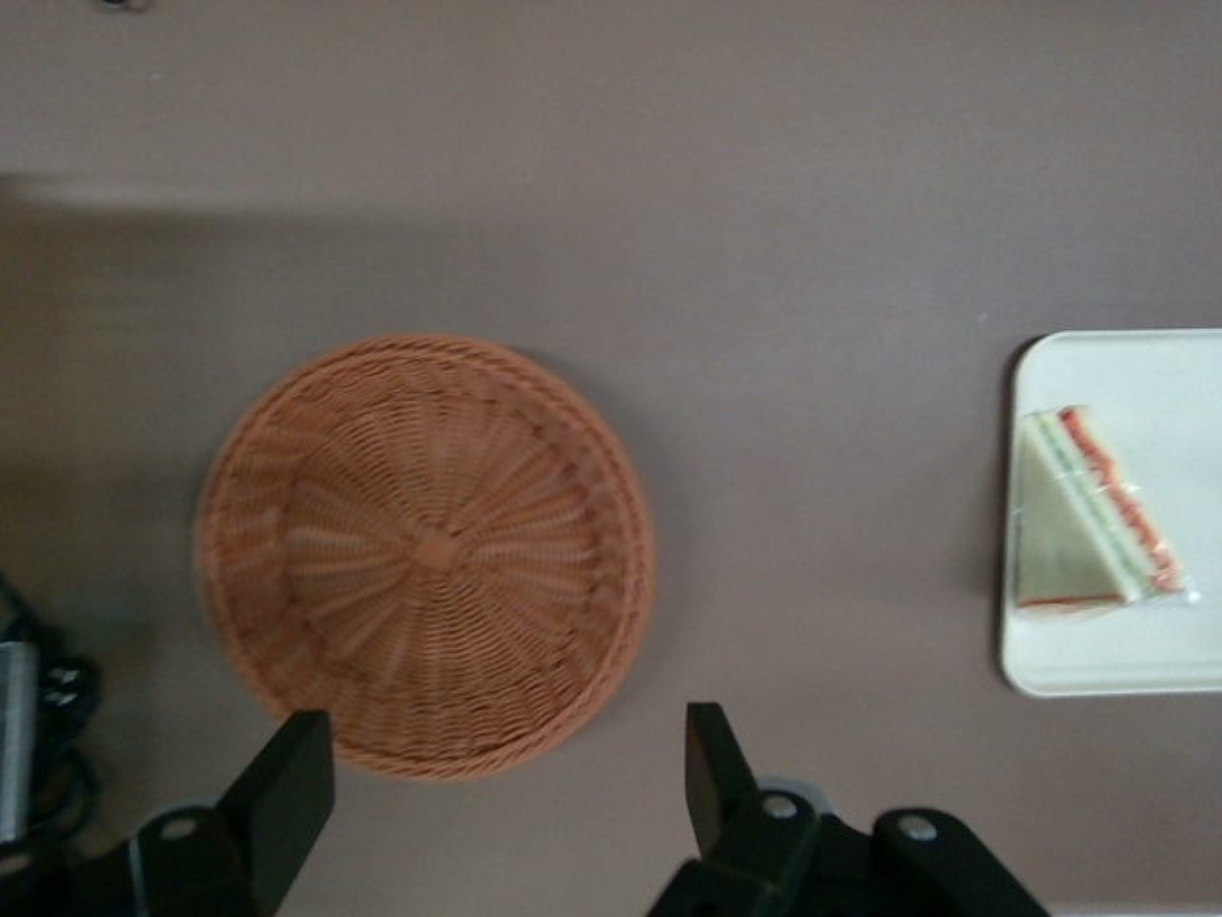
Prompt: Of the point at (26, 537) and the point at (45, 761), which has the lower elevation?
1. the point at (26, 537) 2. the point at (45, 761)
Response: 1. the point at (26, 537)

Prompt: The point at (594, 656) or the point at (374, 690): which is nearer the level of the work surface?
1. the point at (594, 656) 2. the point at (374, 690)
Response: 2. the point at (374, 690)

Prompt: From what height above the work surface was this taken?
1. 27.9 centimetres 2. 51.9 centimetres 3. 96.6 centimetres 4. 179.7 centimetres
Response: 2. 51.9 centimetres

